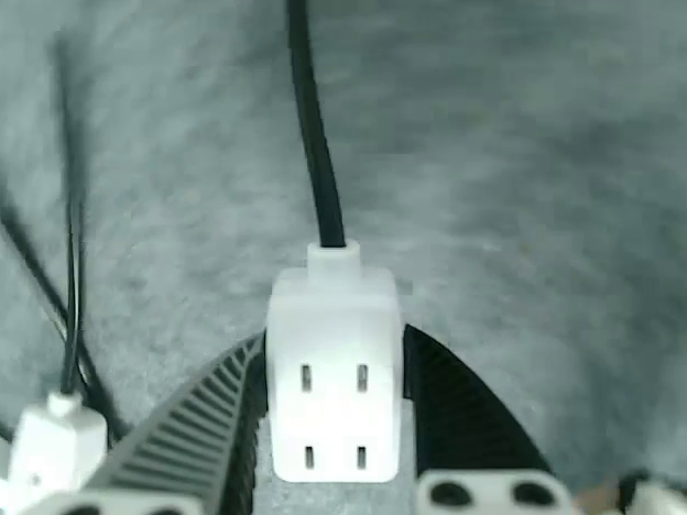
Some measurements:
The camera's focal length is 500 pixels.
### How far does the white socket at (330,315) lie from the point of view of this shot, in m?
roughly 0.110 metres

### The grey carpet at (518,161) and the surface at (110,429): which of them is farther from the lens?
the surface at (110,429)

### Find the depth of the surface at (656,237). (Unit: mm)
roughly 190 millimetres

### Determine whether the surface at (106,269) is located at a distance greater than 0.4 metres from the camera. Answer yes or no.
no

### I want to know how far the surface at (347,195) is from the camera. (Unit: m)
roughly 0.179 metres

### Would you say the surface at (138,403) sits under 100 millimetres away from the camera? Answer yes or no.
no

